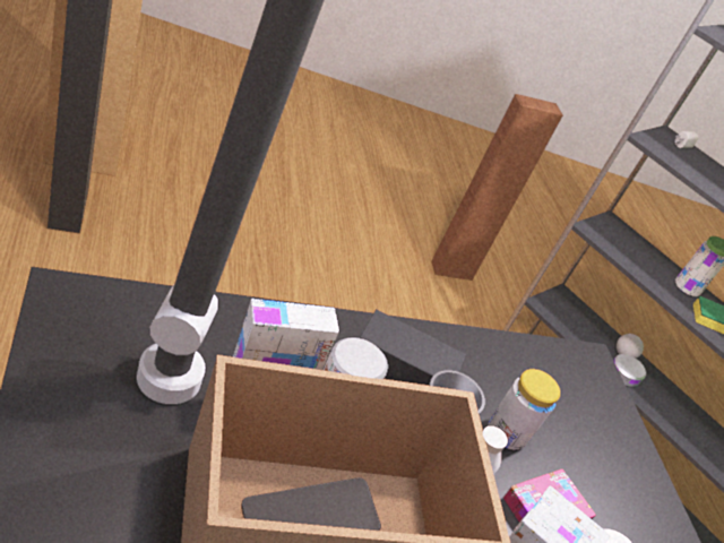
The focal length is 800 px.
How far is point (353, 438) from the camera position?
0.96 metres

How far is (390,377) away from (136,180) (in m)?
1.60

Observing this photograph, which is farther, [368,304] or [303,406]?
[368,304]

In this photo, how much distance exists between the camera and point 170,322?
909mm

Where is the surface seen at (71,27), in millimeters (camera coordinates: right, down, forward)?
(-657, -552, 1804)

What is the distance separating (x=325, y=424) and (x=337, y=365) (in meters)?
0.08

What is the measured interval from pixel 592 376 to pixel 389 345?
0.40 meters

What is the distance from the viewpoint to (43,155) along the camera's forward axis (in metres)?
2.35

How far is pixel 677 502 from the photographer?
1.15m

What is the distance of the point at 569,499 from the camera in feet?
3.44

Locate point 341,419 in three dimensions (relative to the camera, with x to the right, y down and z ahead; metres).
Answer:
(-0.024, 0.172, 0.929)

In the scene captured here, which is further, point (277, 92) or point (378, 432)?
point (378, 432)

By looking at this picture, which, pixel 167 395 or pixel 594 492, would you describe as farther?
pixel 594 492

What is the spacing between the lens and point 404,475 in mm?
1018

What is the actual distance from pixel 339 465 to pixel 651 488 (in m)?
0.48

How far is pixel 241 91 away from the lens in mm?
738

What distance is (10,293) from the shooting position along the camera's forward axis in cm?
197.1
